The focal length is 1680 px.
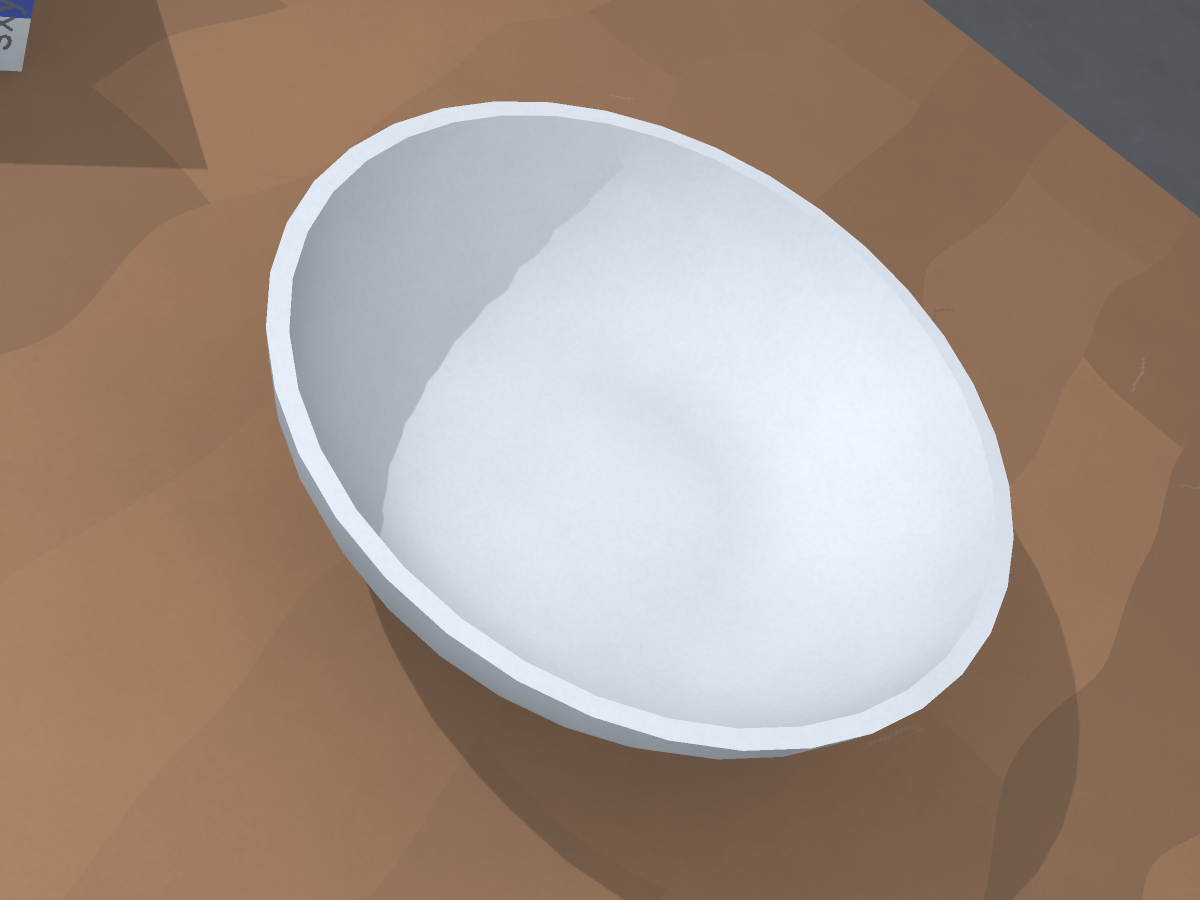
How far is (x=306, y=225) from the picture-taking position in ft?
0.74

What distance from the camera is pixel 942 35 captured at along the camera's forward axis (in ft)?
1.25

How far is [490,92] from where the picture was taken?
306 mm

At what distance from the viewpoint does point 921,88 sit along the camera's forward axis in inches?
14.35

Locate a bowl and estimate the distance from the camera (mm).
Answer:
(635, 432), 263 mm

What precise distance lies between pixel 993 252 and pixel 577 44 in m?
0.09

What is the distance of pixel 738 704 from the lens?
0.23 m

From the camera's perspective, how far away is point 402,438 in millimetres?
243

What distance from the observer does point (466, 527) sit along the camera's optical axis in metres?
0.24

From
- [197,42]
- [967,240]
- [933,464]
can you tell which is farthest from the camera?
[967,240]

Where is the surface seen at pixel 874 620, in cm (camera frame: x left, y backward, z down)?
(-4.0, -24.5, 2.5)

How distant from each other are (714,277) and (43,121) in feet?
0.36

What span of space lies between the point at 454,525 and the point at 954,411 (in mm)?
80

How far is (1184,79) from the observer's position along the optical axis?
2098 mm

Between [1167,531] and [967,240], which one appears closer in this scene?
[1167,531]

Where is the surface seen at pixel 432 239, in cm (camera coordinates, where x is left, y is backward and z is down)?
(2.6, -25.6, -3.2)

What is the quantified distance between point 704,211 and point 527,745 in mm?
96

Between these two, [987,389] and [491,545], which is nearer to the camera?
[491,545]
